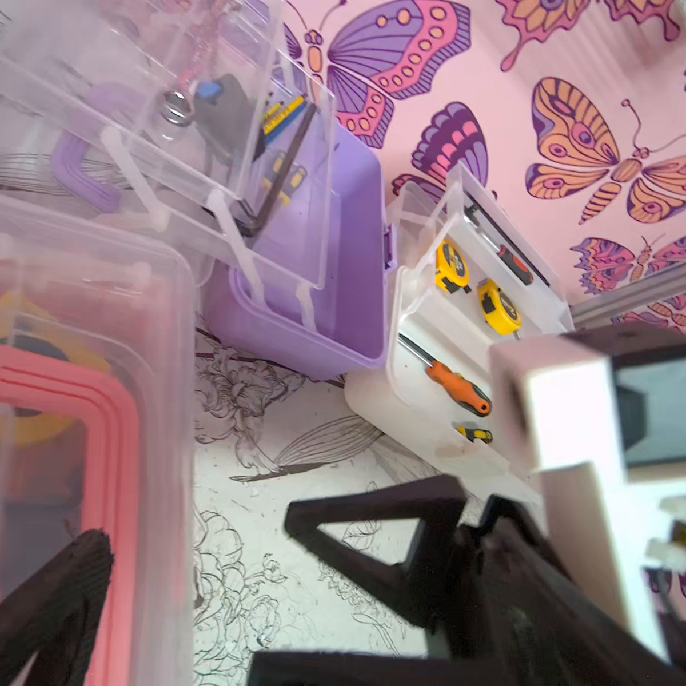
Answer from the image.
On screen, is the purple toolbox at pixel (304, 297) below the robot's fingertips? no
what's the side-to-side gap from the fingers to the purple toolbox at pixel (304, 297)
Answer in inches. right 0.1
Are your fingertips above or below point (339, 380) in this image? below
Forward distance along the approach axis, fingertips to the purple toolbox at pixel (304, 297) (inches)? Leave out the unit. 7.8
